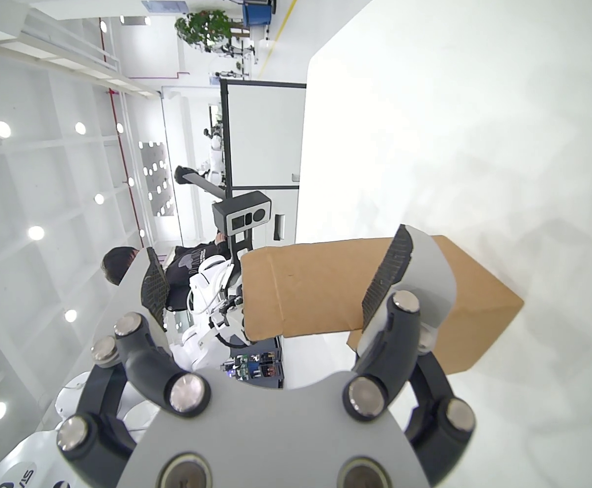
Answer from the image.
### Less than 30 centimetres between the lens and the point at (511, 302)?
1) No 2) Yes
2

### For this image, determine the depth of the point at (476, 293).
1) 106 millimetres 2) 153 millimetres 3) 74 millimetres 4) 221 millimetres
2

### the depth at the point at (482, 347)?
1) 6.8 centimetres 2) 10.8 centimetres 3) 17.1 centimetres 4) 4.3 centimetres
3

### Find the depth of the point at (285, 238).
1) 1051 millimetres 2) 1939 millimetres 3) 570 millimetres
1

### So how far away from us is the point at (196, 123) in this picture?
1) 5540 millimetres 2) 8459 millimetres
1

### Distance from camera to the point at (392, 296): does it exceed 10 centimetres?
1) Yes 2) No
2

